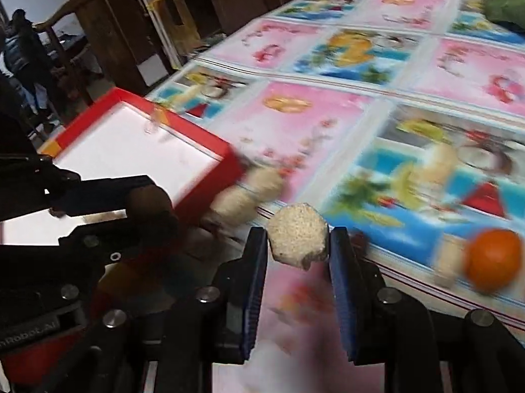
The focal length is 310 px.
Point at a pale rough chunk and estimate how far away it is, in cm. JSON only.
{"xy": [297, 231], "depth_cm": 11.9}
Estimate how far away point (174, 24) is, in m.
1.994
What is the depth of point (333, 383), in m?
0.114
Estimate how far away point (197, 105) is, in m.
0.334
